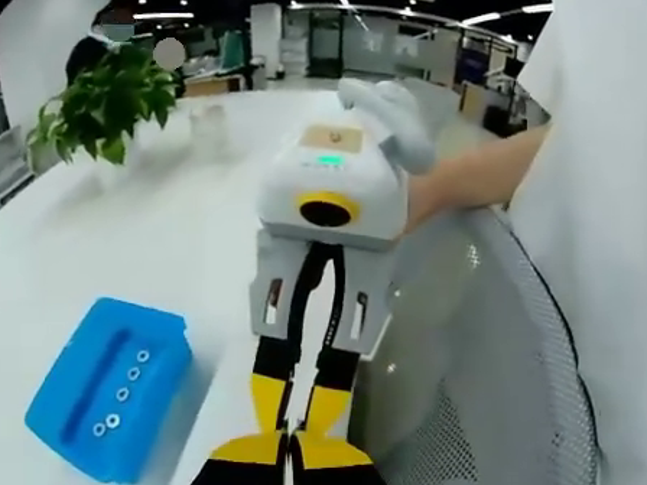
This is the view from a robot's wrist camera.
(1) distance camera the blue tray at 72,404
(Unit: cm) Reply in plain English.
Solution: The blue tray at 72,404 is at a depth of 20 centimeters.
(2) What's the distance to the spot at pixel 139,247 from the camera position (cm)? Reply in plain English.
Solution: The z-distance from the camera to the spot at pixel 139,247 is 42 centimeters.
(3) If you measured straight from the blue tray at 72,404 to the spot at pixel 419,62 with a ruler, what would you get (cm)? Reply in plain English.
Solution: The blue tray at 72,404 and the spot at pixel 419,62 are 590 centimeters apart.
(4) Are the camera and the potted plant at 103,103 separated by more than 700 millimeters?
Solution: no
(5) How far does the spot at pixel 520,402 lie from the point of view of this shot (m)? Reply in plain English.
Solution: The distance between the lens and the spot at pixel 520,402 is 0.14 meters.
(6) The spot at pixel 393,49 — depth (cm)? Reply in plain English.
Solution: The distance from the camera to the spot at pixel 393,49 is 455 centimeters.
